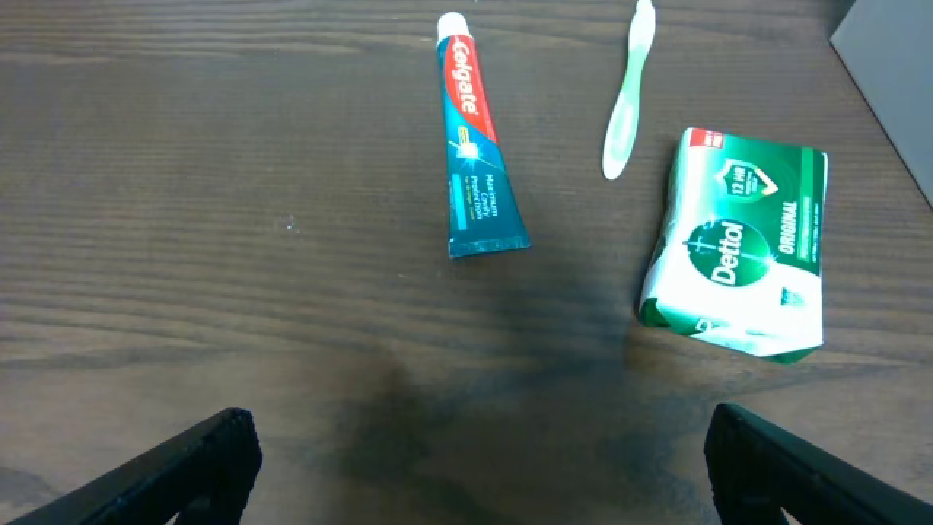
Operator: Estimate depth: the toothpaste tube near [487, 228]. No need to be exact. Say it as you would aloud.
Robot: Two hundred two millimetres
Operator: The toothbrush near [623, 121] sits on which side of the fingers, left or right?
Robot: Right
Operator: distance left right from fingers to the toothpaste tube near [487, 228]? No need to be exact. Say it as you would aloud.
Robot: Right eight millimetres
Operator: how far do I still have to push forward to be even with the toothbrush near [623, 121]
No need to be exact. Say it as you would aloud.
Robot: One hundred sixty-five millimetres
Operator: Teleop check: in the wrist view, should I jog up or down to line up with the toothbrush near [623, 121], and how far? No need to be exact. Say it as you would aloud.
Robot: Up thirty-three millimetres
